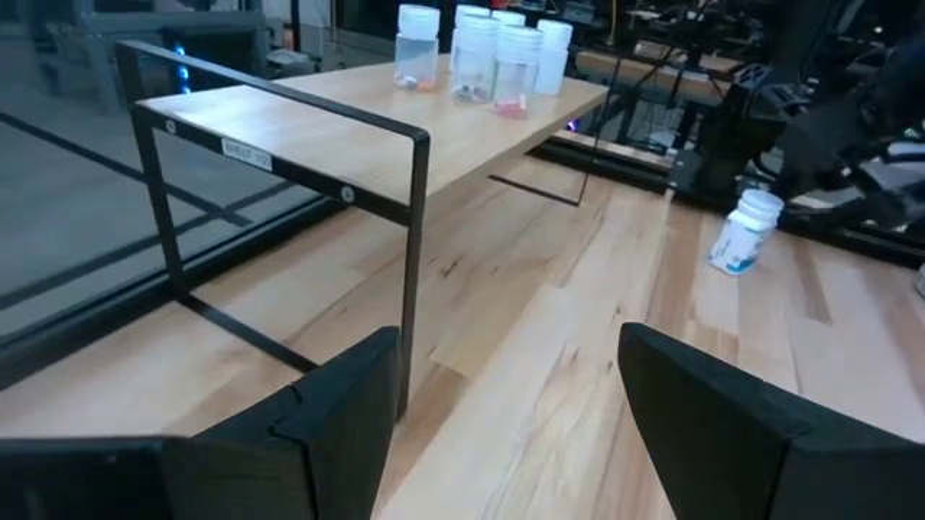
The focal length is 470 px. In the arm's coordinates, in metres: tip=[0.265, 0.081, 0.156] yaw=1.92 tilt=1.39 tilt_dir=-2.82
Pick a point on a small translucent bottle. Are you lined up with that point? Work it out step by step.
Small translucent bottle: at (409, 44)
Where the gripper would land if lowered straight down: below the picture
Error right in the picture: about -0.063 m
Error up in the picture: about 0.329 m
Picture right, in the arm's axes = (cos(yaw), sin(yaw)) = (cos(1.92), sin(1.92)) = (-0.342, 0.940)
Picture up, in the arm's axes = (-sin(yaw), cos(yaw)) = (-0.940, -0.342)
Move = error right * picture right + error up * picture up = -0.063 * (-0.342, 0.940) + 0.329 * (-0.940, -0.342) = (-0.288, -0.172) m
Goal = tip + move = (0.265, 0.081) + (-0.288, -0.172) = (-0.023, -0.091) m
Distance to move = sqrt((-0.288)^2 + (-0.172)^2) = 0.335 m
Lined up (within 0.02 m)? 0.335 >= 0.02, so no
